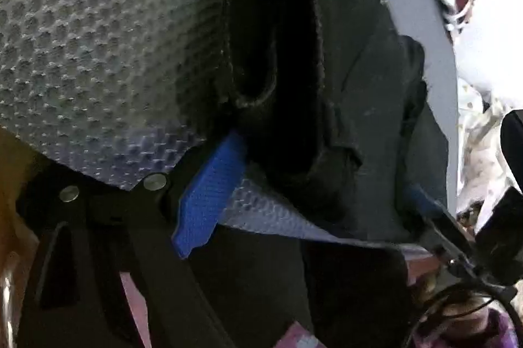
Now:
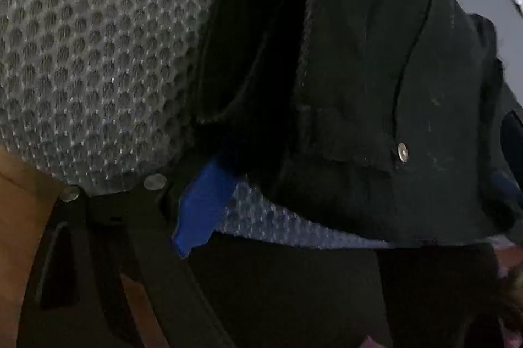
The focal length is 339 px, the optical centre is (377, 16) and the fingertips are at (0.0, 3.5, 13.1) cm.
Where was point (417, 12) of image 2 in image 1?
[363, 29]
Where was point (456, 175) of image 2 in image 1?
[378, 184]
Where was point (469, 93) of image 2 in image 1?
[395, 109]
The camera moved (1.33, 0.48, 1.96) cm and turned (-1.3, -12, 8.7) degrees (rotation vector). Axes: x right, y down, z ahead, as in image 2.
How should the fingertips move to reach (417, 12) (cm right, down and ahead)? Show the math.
In image 1: (363, 29)
Lens distortion: small
With the camera's turn undone = (363, 29) rotated by (1.3, 12, -8.7) degrees = (436, 18)
Shift in x = 436 - 417 = 19 px
Pixels from centre = 436 - 377 = 59 px
Depth = (focal length · move right - pixels from centre · move ahead) / shift = (339 · 1.33 - 59 · 1.96) / 19 = (450.87 - 115.64) / 19 = 335.23 / 19 = 17.6 cm
Right of the camera = (x - centre x) · depth / focal length = (417 - 377) · 17.6 / 339 = 2.1 cm
Down from the camera = (y - centre y) · depth / focal length = (12 - 16) · 17.6 / 339 = -0.2 cm
Offset = (right, down, depth) - fingertips = (2.1, -0.2, 17.6) - (0.0, 3.5, 13.1) = (2.1, -3.7, 4.5) cm
Between the fingers? no
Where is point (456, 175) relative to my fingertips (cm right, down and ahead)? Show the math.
In image 1: (378, 184)
Lens distortion: too large to triangulate
Estimated depth ≈ 22.9 cm
Right of the camera ≈ 5.9 cm
Down from the camera ≈ 12.0 cm
Offset = (right, down, depth) - fingertips = (5.9, 12.0, 22.9) - (0.0, 3.5, 13.1) = (5.9, 8.5, 9.8) cm
Between the fingers? no
